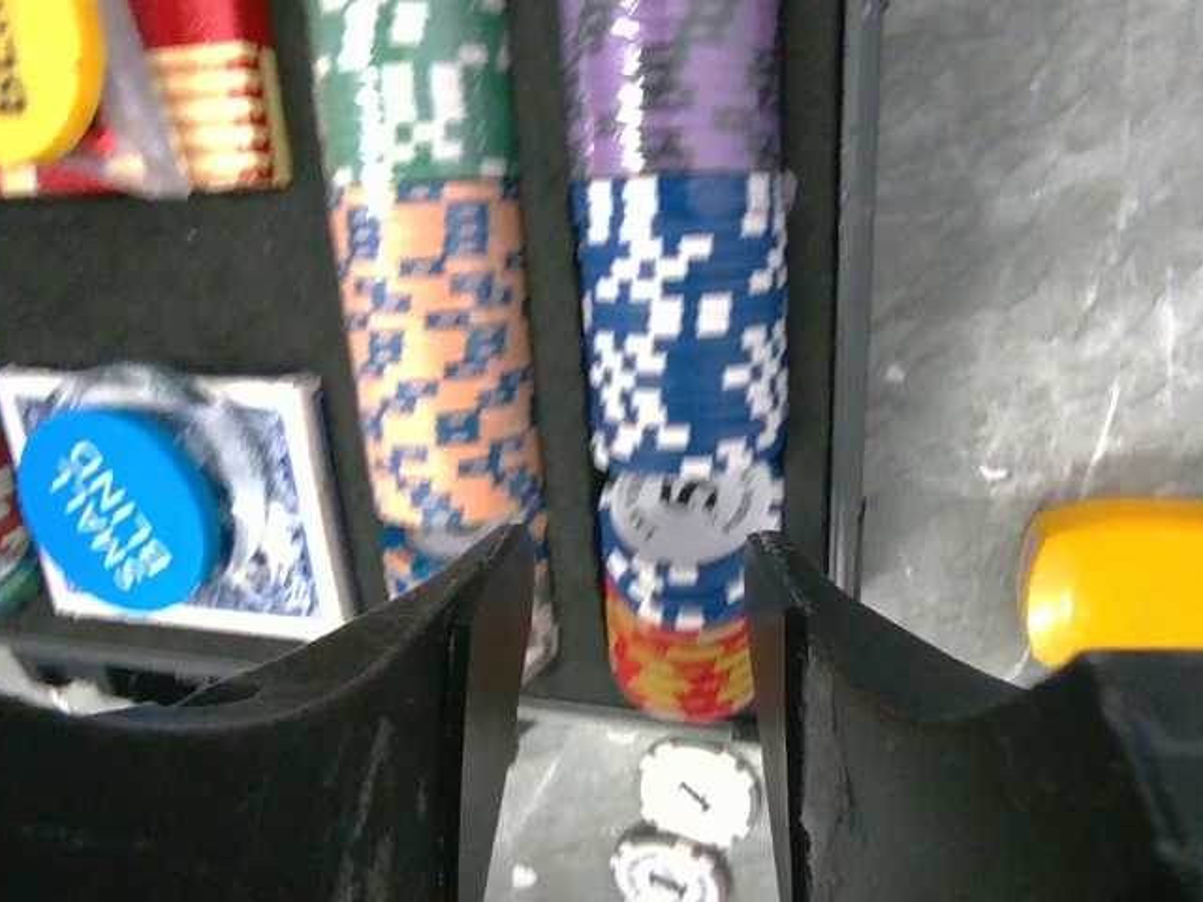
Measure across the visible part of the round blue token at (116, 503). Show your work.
Physical span: about 4.9 cm
Opposite edges: (50, 419), (189, 596)
Span in pixels = sqrt((189 - 50)^2 + (596 - 419)^2) = 225 px
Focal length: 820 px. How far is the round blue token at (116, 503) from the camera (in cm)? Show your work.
Depth = focal length * physical span / span in pixels = 820 * 4.9 / 225 = 17.9 cm
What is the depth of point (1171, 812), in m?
0.03
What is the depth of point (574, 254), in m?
0.16
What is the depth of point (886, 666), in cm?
8.2
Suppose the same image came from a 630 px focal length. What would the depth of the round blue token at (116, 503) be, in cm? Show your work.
Depth = focal length * physical span / span in pixels = 630 * 4.9 / 225 = 13.7 cm
